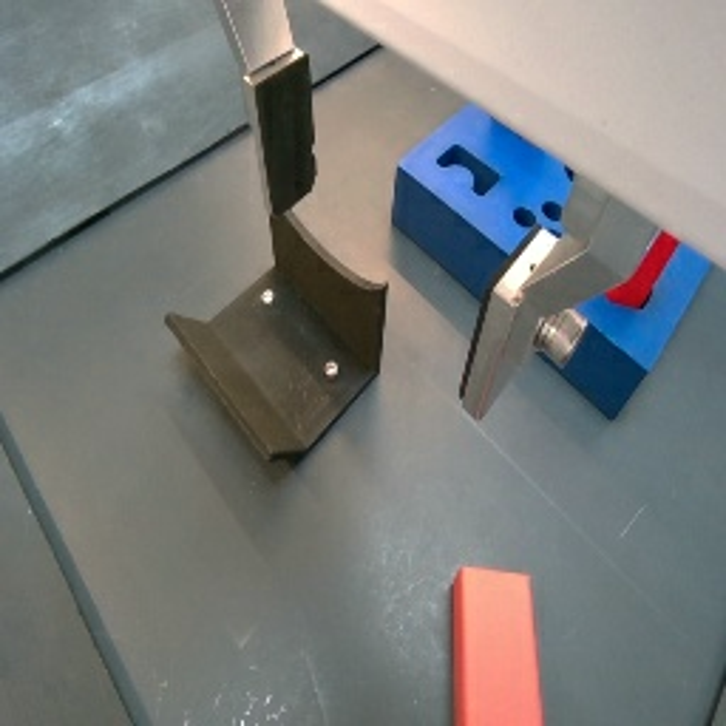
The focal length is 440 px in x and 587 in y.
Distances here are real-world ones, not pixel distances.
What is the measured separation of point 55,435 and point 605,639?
1.244 ft

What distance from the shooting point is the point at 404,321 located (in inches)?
14.57

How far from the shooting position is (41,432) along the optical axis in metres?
0.316

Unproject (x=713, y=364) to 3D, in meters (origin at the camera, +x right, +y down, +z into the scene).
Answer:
(0.292, 0.001, 0.357)

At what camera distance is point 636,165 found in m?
0.062

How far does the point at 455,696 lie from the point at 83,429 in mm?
282

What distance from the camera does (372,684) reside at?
25.0cm

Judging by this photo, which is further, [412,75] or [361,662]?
[412,75]

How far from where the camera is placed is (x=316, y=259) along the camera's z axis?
1.066 feet

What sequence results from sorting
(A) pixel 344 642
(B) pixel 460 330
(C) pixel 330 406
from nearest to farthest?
(A) pixel 344 642
(C) pixel 330 406
(B) pixel 460 330

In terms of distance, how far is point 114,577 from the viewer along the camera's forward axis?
0.896 ft

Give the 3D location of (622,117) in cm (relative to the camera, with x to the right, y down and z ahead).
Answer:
(3.7, -2.5, 6.1)

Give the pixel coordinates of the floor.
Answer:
[395,242]

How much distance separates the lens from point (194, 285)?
0.382 m

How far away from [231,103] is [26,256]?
22.5cm

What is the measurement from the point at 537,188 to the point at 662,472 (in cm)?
19.1

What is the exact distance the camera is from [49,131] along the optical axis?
390 mm

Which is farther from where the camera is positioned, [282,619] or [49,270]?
[49,270]
